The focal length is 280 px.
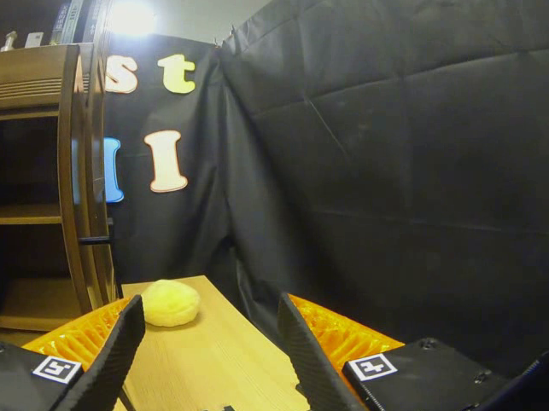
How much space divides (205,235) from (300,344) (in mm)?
448

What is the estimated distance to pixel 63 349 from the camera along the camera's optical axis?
2.49 inches

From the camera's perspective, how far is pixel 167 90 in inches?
19.66

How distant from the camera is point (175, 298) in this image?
227 millimetres

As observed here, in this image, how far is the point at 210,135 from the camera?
1.800ft

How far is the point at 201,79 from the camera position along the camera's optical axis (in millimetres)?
549

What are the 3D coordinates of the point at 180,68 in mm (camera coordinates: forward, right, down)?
(517, -197, -350)

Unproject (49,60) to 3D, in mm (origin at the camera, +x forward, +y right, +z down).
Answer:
(117, -151, -116)

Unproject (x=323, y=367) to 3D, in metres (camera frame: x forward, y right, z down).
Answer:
(0.074, 0.019, 0.059)

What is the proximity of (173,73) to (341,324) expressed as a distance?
0.608m

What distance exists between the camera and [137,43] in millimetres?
438

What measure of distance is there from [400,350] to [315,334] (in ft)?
0.119

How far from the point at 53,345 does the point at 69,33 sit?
298mm

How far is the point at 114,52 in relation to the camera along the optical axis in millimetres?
406

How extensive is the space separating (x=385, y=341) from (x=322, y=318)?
3.2cm

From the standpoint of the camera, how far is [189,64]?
0.530 meters

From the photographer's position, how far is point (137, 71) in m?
0.451
